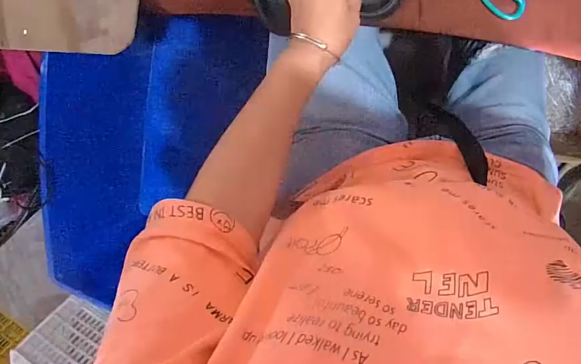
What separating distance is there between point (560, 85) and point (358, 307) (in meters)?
0.859

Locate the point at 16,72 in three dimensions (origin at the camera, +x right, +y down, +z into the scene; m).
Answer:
(-0.537, -0.200, 0.648)

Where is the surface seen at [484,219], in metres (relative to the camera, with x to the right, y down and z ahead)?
(0.143, 0.030, 0.280)

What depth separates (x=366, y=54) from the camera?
1.543ft

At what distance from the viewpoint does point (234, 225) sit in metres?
0.312

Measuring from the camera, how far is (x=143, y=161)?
110.9 cm

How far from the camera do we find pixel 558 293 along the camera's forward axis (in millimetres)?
204

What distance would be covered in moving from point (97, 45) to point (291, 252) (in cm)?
39.0

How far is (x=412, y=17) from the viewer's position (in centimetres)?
41.8

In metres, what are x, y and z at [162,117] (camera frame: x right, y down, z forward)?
(-0.363, -0.178, 1.112)

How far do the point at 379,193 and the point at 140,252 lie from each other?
0.191 m

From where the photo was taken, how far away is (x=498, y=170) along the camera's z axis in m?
0.425

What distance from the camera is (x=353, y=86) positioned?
0.452 m

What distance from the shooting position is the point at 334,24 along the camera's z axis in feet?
1.187

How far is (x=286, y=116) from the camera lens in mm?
348
